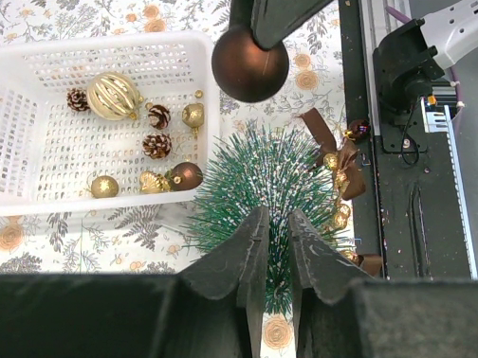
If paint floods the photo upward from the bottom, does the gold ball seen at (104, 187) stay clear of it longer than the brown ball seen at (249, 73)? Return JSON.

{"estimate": "no"}

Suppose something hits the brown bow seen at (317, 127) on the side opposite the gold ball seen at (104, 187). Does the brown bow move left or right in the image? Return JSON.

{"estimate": "left"}

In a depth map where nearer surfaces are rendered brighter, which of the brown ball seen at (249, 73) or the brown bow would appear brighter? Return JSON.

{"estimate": "the brown ball"}

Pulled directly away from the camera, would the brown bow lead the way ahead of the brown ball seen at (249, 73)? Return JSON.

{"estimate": "yes"}

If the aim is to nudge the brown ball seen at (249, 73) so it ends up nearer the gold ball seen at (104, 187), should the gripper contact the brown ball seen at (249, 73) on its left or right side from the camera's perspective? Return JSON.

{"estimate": "right"}

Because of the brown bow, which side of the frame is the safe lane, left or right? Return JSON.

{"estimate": "left"}

